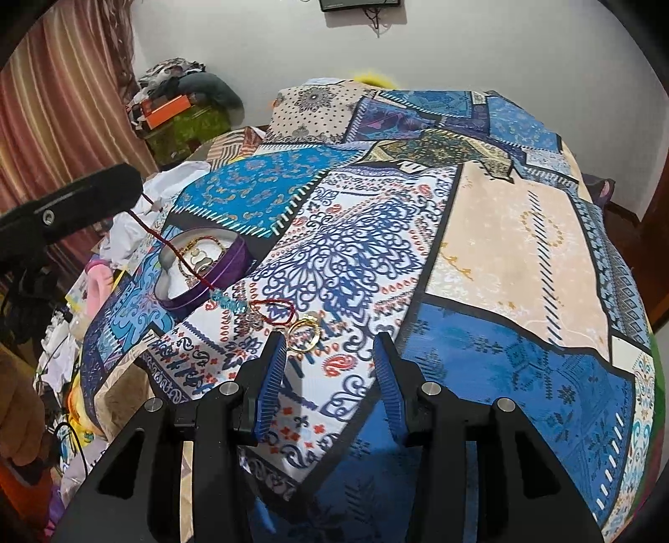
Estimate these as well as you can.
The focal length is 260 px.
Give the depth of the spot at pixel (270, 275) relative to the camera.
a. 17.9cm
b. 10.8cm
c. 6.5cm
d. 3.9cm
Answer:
a
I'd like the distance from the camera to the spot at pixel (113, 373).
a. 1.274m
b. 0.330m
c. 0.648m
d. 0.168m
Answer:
d
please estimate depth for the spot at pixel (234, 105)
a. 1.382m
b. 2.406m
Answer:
a
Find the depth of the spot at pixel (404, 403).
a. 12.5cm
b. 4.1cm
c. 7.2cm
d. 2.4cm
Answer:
c
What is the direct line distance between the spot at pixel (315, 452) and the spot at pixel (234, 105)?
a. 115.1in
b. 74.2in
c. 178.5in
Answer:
b
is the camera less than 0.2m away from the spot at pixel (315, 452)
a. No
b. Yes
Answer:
b
